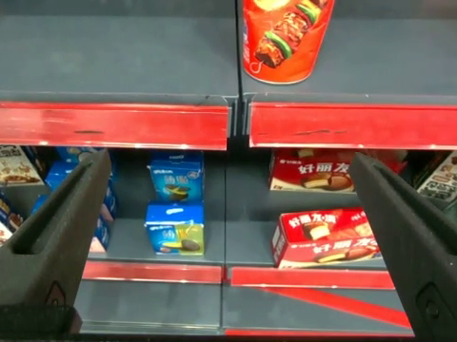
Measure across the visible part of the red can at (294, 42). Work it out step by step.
True size ≈ 6.4 cm
Opposite edges: (244, 42), (322, 42)
Size in the image = 322 - 244 = 78 px
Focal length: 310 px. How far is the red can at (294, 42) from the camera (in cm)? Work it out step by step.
Distance from the camera = focal length * true size / size in the image = 310 * 6.4 / 78 = 25.4 cm
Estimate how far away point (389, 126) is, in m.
0.272
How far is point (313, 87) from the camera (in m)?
0.273
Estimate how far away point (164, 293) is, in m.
0.914
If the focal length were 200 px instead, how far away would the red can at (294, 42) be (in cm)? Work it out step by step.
Distance from the camera = focal length * true size / size in the image = 200 * 6.4 / 78 = 16.4 cm
